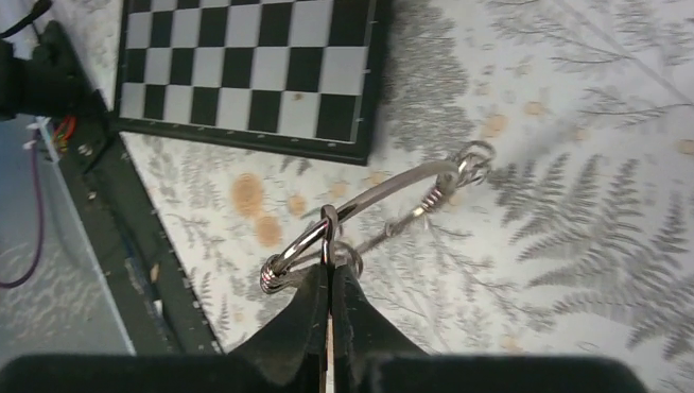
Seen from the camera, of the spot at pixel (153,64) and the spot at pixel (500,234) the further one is the spot at pixel (153,64).
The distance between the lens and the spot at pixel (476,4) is thirty-three centimetres.
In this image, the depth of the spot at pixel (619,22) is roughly twenty-eight centimetres.
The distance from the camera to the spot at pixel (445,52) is thirty-four centimetres.
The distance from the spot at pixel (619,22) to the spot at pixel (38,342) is seventy-four centimetres.
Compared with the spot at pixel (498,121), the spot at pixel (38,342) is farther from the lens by twenty-nine centimetres.
